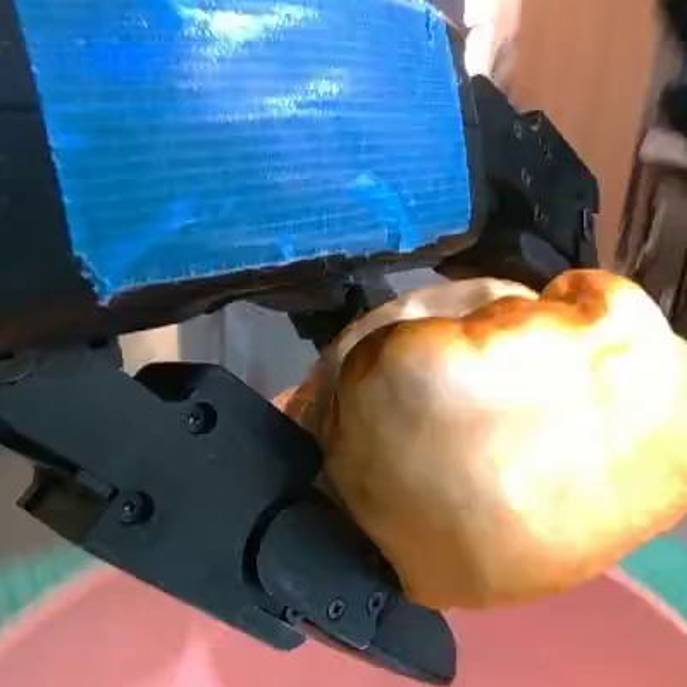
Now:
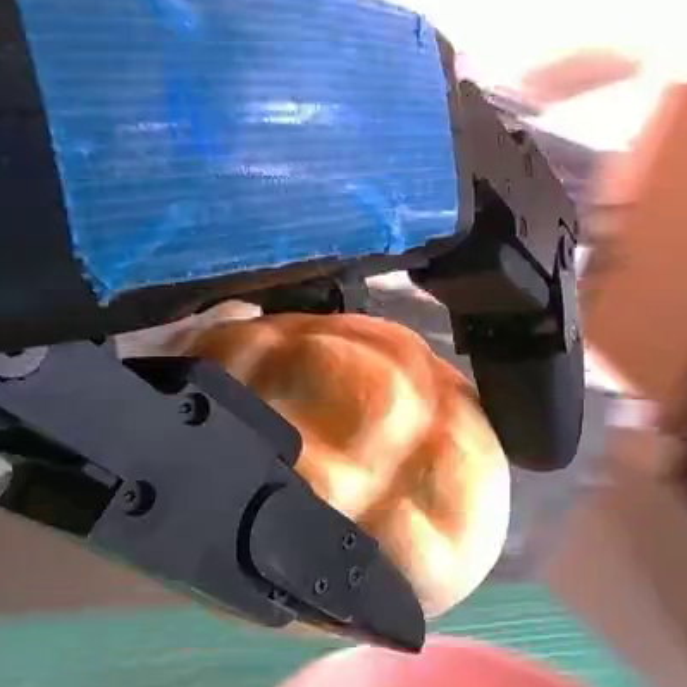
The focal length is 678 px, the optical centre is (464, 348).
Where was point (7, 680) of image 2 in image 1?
out of view
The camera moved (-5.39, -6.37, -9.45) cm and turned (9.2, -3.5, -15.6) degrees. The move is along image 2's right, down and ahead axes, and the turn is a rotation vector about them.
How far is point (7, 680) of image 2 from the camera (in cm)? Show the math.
Match in image 1: out of view, so can't triangulate
Depth by eye ≈ 32.3 cm
